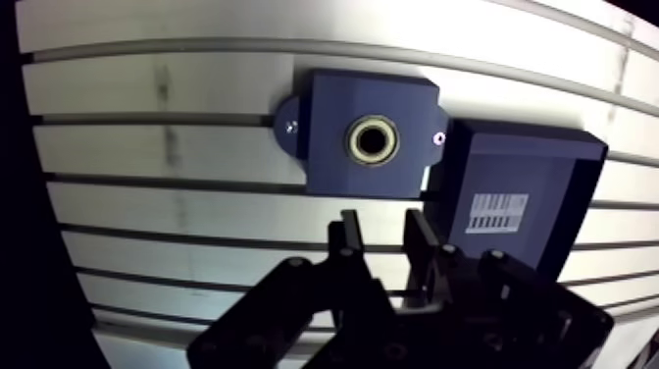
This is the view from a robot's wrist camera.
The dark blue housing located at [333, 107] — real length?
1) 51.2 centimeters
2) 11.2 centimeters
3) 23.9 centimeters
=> 2) 11.2 centimeters
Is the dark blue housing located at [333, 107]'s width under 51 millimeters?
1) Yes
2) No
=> 2) No
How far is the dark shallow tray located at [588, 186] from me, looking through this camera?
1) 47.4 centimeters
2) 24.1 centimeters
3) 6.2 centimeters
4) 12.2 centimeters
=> 2) 24.1 centimeters
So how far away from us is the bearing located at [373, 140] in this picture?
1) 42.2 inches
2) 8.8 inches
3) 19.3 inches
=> 2) 8.8 inches
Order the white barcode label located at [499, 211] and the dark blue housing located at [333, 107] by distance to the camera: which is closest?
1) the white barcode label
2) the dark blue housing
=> 2) the dark blue housing
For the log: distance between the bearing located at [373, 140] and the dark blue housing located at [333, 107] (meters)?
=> 0.032 meters
